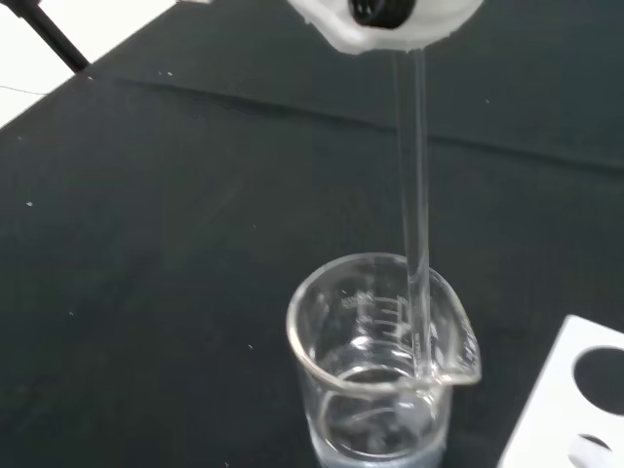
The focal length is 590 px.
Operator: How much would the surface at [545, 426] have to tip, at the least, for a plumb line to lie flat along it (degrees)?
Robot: 86
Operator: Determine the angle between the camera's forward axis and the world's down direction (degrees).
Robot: 46
